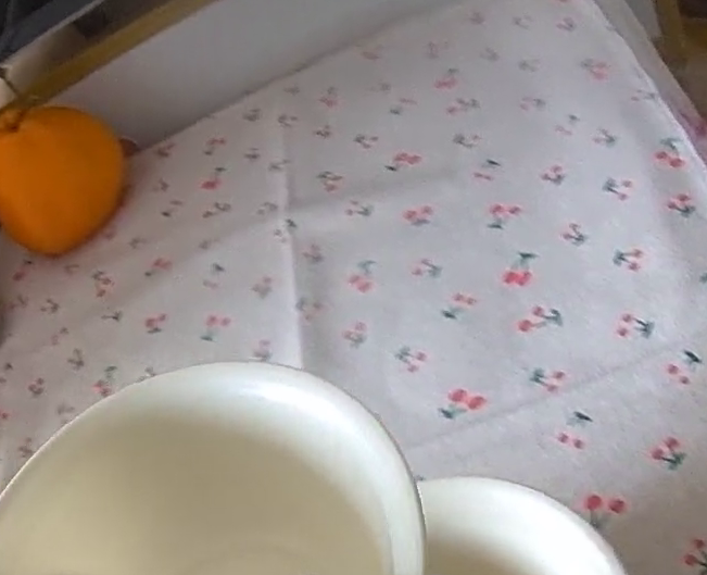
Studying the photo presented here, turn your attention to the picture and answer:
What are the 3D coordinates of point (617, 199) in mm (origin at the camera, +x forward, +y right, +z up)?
(335, 113, 40)

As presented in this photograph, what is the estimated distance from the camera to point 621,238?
0.322m

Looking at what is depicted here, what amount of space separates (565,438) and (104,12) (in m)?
0.435

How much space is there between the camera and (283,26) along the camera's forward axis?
1.701 feet

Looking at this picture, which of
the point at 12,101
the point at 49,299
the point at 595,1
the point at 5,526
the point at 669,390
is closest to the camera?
the point at 5,526

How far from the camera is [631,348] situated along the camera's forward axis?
288 millimetres

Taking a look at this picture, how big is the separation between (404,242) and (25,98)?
0.320 metres

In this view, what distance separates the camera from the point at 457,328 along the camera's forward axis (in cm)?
33.2

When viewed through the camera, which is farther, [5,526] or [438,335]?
[438,335]

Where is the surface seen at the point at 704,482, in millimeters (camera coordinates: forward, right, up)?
(243, 116, -61)

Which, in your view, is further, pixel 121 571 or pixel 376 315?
pixel 376 315

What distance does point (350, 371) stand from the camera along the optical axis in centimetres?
34.4

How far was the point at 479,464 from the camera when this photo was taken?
0.941 ft

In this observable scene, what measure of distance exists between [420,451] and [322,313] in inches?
3.75

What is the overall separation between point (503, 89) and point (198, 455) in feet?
1.025

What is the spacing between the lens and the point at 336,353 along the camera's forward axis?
35.3cm

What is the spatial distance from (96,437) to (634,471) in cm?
17.9

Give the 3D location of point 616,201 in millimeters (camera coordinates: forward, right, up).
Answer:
(334, 112, 39)

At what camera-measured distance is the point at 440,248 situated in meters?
0.367

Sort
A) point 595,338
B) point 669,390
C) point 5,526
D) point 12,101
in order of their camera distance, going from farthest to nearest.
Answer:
1. point 12,101
2. point 595,338
3. point 669,390
4. point 5,526

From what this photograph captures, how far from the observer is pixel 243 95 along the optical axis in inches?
21.56

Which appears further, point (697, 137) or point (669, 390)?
point (697, 137)
